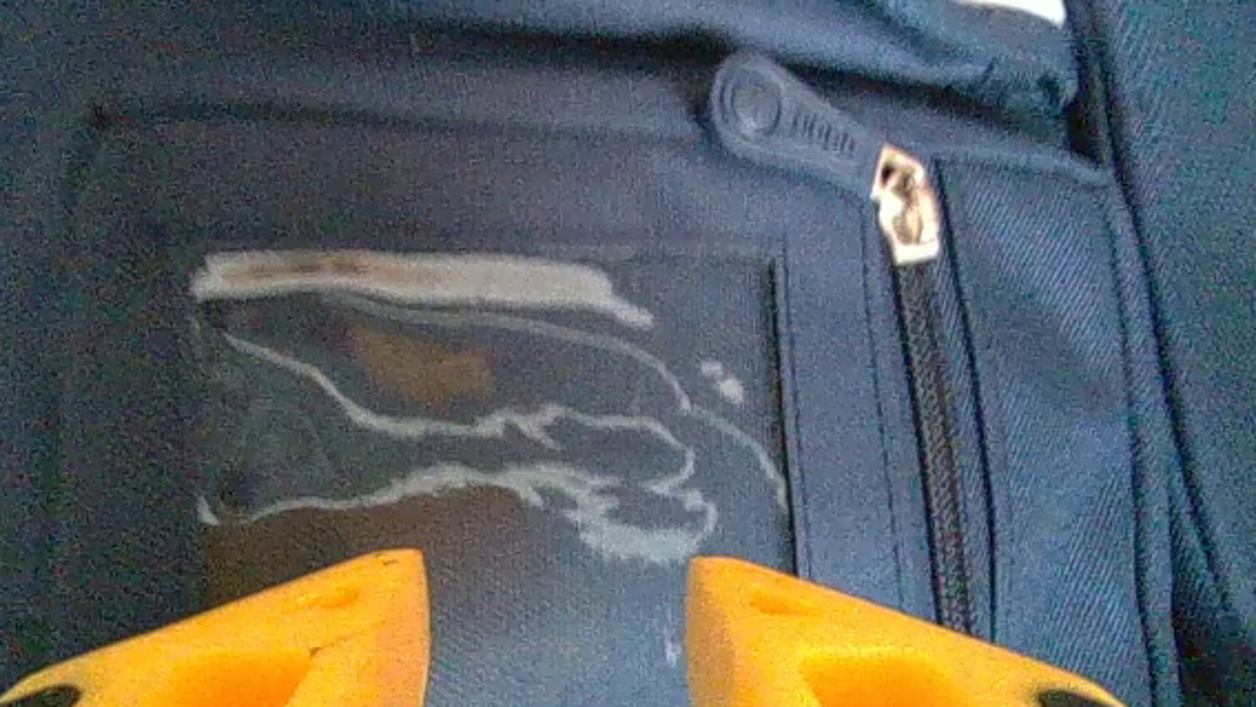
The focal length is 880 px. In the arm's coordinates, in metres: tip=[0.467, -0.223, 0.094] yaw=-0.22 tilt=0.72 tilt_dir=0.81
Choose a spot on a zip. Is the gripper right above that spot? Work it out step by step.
Zip: pixel (771, 120)
Where the gripper would land: (494, 569)
Gap right in the image ≈ 0.042 m
Gap up in the image ≈ 0.062 m
Image right, in the arm's axes = (cos(yaw), sin(yaw)) = (cos(-0.22), sin(-0.22)) = (0.976, -0.218)
Image up, in the arm's axes = (-sin(yaw), cos(yaw)) = (0.218, 0.976)
Move = gap right × image right + gap up × image up = 0.042 × (0.976, -0.218) + 0.062 × (0.218, 0.976) = (0.055, 0.051) m
New position = tip + move = (0.467, -0.223) + (0.055, 0.051) = (0.522, -0.172) m
Distance to move = √(0.055² + 0.051²) = 0.075 m
Lined up (within 0.02 m)? 0.075 ≥ 0.02, so no
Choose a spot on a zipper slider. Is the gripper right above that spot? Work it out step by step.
Zipper slider: pixel (904, 196)
Where the gripper would land: (494, 569)
Gap right in the image ≈ 0.066 m
Gap up in the image ≈ 0.053 m
Image right, in the arm's axes = (cos(yaw), sin(yaw)) = (cos(-0.22), sin(-0.22)) = (0.976, -0.218)
Image up, in the arm's axes = (-sin(yaw), cos(yaw)) = (0.218, 0.976)
Move = gap right × image right + gap up × image up = 0.066 × (0.976, -0.218) + 0.053 × (0.218, 0.976) = (0.076, 0.037) m
New position = tip + move = (0.467, -0.223) + (0.076, 0.037) = (0.543, -0.186) m
Distance to move = √(0.076² + 0.037²) = 0.085 m
Lined up (within 0.02 m)? 0.085 ≥ 0.02, so no
